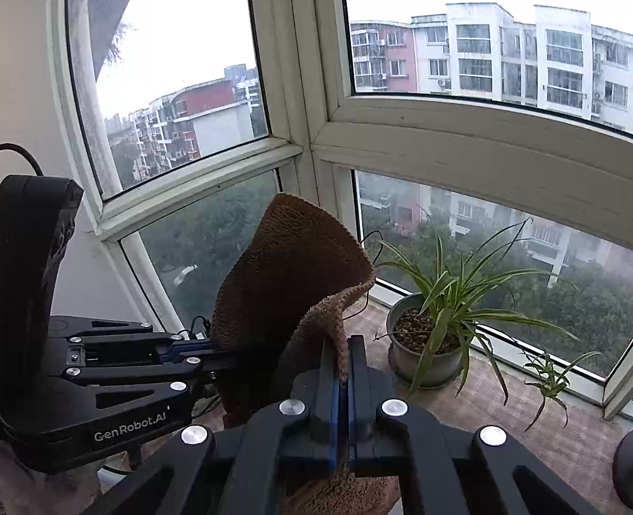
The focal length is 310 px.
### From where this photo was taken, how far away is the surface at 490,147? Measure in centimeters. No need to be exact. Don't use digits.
thirty-five centimetres

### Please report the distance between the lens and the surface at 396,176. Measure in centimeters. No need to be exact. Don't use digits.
fifty centimetres

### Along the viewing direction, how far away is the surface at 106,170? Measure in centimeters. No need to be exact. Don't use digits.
forty-four centimetres

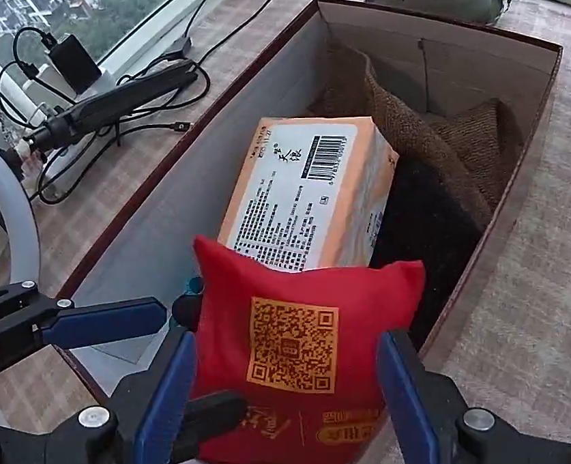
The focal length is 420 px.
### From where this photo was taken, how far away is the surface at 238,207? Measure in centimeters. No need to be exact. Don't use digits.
twenty-five centimetres

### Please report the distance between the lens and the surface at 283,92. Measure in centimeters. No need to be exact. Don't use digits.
thirty centimetres

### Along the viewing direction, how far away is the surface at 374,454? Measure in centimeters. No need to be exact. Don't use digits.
sixteen centimetres

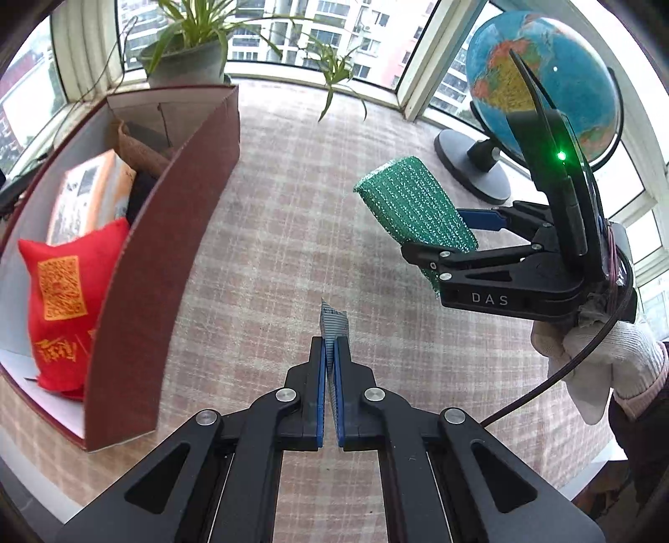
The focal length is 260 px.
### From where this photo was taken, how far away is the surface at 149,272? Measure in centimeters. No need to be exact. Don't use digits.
fourteen centimetres

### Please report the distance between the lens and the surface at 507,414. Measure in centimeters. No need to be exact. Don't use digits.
twenty-two centimetres

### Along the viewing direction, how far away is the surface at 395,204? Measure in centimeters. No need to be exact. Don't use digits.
nineteen centimetres

